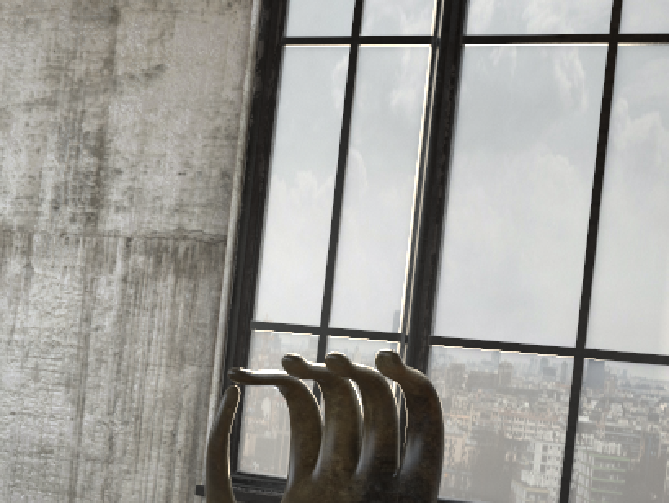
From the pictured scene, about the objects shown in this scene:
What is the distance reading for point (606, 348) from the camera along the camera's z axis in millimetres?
4859

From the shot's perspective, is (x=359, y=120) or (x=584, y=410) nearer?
(x=584, y=410)

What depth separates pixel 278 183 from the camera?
5.30 metres

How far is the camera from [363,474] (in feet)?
14.7

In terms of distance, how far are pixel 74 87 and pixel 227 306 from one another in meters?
1.05

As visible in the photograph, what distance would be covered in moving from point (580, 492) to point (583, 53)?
145cm

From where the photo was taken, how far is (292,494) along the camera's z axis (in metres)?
4.57

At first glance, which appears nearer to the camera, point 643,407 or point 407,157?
point 643,407

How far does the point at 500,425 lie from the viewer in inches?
194

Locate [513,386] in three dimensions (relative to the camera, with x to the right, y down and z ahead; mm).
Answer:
(595, 454, 4936)

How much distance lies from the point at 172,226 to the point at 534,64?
138cm

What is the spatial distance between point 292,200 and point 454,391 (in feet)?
2.98

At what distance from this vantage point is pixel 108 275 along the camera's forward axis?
536cm

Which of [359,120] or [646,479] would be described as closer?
[646,479]

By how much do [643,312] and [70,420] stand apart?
6.83 ft

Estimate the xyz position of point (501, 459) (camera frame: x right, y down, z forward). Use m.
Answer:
(0.56, 0.70, 4.92)

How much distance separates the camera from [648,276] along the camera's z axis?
4.85 metres

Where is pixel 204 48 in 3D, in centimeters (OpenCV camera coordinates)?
(-48, -74, 535)

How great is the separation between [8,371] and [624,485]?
2298 millimetres

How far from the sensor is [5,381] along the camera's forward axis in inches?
214

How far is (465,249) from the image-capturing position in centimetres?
505
